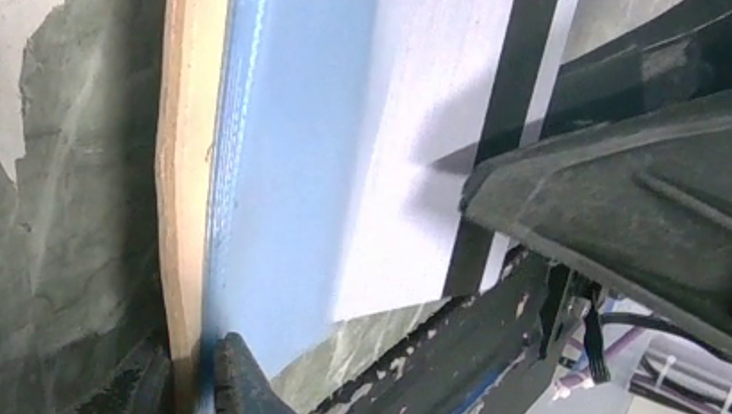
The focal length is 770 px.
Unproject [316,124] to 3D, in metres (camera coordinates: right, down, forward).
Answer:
(-0.010, -0.015, 0.145)

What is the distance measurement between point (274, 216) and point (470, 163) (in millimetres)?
61

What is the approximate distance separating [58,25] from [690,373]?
2.466 ft

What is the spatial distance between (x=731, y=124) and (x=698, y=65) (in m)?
0.042

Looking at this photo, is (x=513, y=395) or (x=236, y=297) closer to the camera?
(x=236, y=297)

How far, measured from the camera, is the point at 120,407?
0.096 meters

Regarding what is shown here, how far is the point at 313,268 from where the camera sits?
0.165 m

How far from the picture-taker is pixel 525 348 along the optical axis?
1.259 feet

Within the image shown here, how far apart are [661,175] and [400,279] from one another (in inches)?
2.38

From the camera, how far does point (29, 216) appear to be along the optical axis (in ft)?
0.372

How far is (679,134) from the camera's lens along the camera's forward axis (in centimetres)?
16.9

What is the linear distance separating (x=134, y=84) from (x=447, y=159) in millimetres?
81

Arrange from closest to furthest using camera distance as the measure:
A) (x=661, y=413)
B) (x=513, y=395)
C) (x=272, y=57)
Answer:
1. (x=272, y=57)
2. (x=513, y=395)
3. (x=661, y=413)

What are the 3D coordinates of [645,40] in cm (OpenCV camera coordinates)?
(6.5, -4.0, 20.2)

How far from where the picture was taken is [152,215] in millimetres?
138

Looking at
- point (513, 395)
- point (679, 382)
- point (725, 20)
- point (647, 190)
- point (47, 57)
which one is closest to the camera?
point (47, 57)

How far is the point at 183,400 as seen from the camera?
0.138m

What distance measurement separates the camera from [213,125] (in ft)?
0.402

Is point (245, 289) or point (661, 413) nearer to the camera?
point (245, 289)

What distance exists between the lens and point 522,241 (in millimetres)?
176

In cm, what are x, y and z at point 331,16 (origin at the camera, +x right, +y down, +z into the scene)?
(-0.7, -3.3, 13.6)
